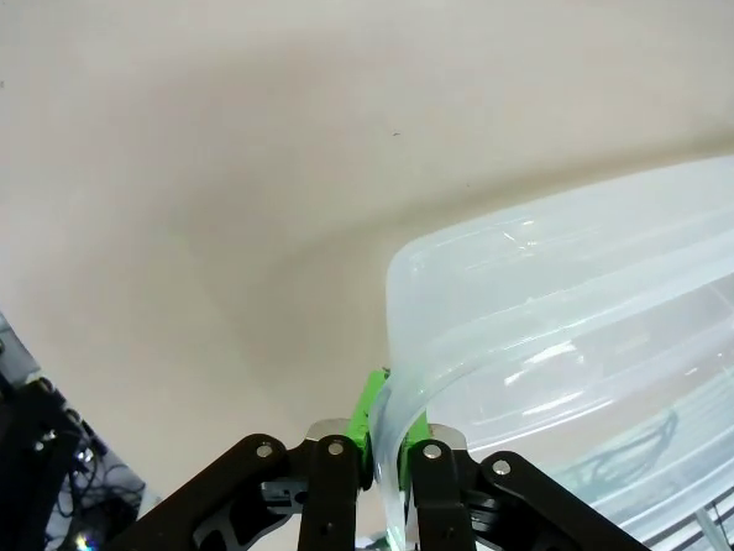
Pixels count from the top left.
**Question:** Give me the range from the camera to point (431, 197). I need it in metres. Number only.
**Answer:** 0.200

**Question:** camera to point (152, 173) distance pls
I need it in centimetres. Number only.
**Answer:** 17.8

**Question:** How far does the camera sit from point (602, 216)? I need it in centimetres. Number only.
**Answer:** 20.8

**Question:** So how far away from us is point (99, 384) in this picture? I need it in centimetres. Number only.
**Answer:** 22.2

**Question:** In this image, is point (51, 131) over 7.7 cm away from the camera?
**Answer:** Yes.

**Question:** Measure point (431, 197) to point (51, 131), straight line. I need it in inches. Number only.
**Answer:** 7.1

